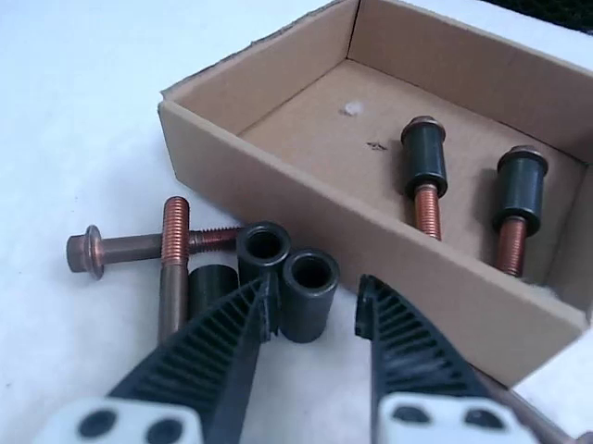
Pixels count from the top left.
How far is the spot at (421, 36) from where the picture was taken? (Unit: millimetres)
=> 228
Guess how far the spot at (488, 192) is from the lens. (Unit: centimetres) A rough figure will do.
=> 20
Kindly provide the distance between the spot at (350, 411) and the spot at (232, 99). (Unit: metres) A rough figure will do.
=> 0.14
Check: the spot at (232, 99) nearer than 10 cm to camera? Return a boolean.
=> False
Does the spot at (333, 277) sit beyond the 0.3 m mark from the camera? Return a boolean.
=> False
